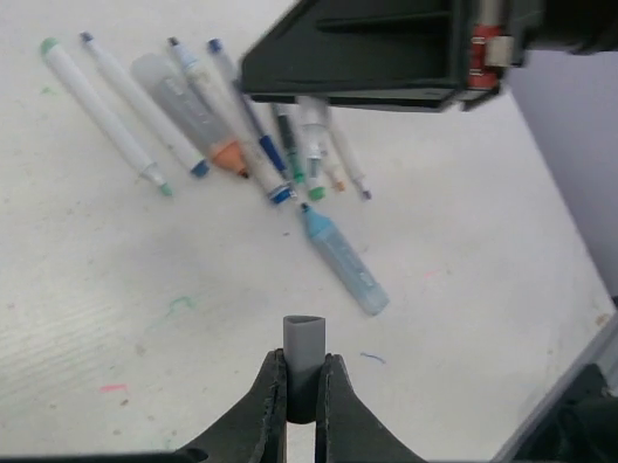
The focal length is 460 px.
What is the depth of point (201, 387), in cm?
27.0
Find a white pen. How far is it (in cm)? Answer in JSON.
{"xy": [57, 59], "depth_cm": 26.8}
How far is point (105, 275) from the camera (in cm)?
25.6
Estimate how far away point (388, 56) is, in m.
0.162
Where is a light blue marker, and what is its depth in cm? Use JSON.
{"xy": [323, 233], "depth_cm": 34.5}
